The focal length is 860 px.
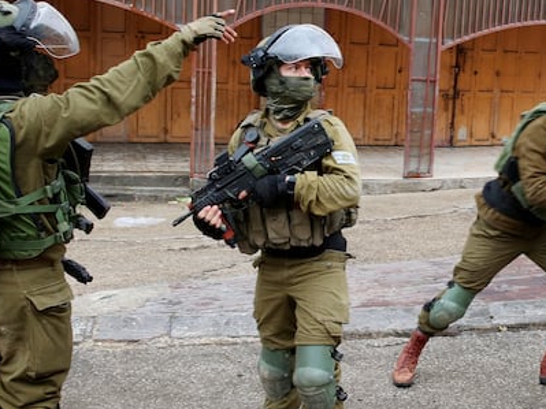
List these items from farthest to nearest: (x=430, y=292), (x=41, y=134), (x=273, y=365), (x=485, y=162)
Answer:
1. (x=485, y=162)
2. (x=430, y=292)
3. (x=273, y=365)
4. (x=41, y=134)

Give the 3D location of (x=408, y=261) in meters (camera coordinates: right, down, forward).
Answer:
(1.11, 0.47, 7.00)

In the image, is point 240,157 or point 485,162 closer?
point 240,157

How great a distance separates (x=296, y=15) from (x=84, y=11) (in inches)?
114

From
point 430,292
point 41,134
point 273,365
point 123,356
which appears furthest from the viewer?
point 430,292

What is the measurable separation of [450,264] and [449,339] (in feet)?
6.29

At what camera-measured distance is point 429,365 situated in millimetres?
4600

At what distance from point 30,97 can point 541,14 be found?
9900 millimetres

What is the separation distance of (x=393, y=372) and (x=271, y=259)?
1.37 meters

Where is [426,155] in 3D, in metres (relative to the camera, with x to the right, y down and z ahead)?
(2.01, -0.65, 11.17)

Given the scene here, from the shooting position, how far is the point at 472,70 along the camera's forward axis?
14.1m

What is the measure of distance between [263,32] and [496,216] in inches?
352

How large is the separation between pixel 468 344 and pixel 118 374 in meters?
1.96

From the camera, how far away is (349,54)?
13243mm

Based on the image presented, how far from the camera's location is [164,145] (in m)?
12.6

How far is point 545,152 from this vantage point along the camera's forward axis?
373 cm

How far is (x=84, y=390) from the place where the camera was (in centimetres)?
436

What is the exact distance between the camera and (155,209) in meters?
9.88

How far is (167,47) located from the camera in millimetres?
2918

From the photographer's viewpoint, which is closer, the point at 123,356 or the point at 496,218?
the point at 496,218

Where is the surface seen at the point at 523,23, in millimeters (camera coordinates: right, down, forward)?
(3380, -2449, 11333)

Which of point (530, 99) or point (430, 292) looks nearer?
point (430, 292)

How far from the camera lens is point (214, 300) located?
18.9 ft
